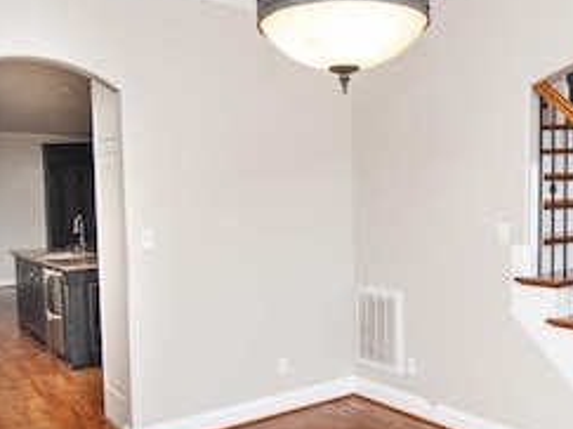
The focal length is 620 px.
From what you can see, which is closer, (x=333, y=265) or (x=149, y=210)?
(x=149, y=210)

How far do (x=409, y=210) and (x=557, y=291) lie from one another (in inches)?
45.8

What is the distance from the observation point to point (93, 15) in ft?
11.6

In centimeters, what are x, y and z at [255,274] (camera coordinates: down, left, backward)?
(40, 18, -412)

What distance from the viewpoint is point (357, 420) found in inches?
158

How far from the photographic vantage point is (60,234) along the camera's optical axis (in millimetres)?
10367

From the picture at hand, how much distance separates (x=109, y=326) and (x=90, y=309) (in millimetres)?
1632

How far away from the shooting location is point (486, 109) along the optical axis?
3.54 meters

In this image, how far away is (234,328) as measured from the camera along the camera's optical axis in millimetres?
4046

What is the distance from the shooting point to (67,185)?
10.3 meters

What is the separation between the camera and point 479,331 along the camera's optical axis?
3599mm

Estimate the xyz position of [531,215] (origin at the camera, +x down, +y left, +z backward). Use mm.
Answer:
(11, -1353, -3327)

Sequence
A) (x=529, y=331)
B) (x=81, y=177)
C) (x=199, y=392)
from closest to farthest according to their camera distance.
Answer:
(x=529, y=331) < (x=199, y=392) < (x=81, y=177)

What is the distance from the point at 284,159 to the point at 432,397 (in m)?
1.84

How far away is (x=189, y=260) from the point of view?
153 inches

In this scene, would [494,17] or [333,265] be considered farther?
[333,265]

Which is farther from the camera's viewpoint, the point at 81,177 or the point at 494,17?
the point at 81,177

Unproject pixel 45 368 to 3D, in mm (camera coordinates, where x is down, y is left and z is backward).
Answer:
(1374, 2090, -5633)

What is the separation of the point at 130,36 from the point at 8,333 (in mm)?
4860

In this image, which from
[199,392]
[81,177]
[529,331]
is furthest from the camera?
[81,177]

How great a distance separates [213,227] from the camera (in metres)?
3.96

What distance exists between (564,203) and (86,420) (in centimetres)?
337

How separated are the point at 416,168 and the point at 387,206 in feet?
1.18
